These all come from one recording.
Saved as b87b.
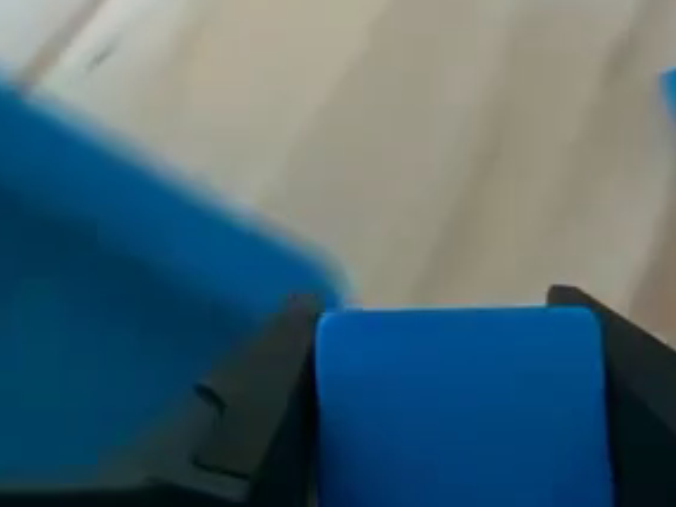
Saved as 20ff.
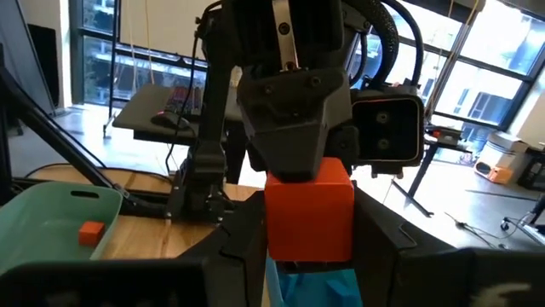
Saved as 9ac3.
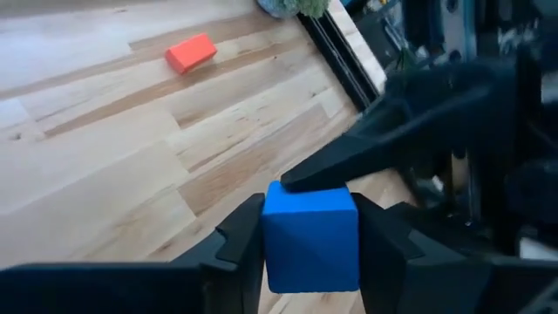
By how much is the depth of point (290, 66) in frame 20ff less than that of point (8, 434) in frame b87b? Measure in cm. 9.0 cm.
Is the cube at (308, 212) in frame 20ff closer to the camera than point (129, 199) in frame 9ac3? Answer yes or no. Yes.
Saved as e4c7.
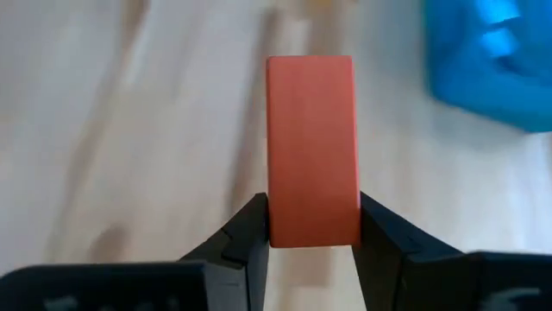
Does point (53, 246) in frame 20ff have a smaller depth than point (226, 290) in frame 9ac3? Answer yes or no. No.
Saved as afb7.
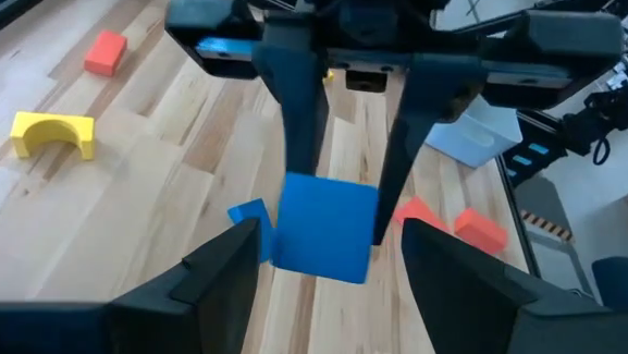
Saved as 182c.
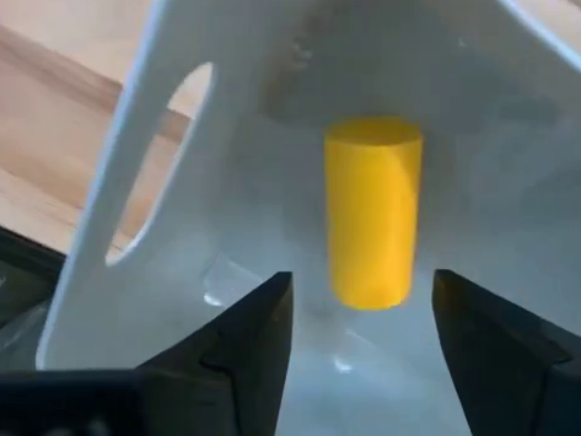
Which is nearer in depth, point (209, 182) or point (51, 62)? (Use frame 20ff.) Point (209, 182).
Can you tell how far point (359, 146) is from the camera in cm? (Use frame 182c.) 11.7 cm.
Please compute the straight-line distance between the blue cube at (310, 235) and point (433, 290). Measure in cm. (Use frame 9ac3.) 3.9 cm.
